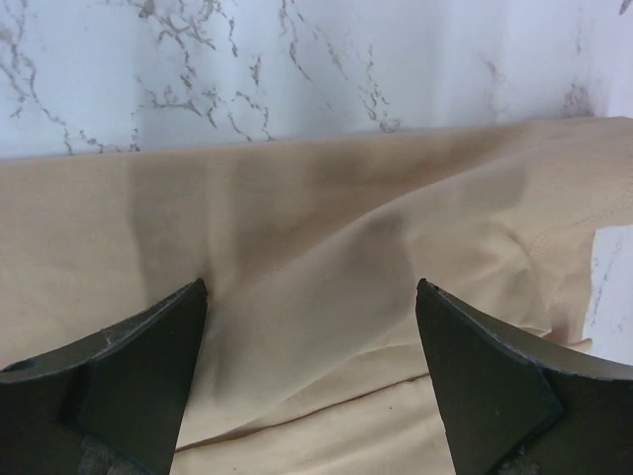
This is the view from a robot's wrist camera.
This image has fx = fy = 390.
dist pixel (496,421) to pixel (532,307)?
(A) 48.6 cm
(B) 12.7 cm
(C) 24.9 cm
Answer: (B)
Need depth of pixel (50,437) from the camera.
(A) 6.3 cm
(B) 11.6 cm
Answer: (A)
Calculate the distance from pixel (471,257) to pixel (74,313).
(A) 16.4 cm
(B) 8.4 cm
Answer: (A)
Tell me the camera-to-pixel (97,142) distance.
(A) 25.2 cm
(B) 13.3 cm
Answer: (B)
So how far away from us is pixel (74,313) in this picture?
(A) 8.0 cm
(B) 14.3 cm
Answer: (B)
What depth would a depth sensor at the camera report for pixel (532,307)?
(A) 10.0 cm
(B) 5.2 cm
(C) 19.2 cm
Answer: (C)
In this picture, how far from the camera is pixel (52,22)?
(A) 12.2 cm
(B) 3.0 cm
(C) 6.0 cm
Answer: (A)
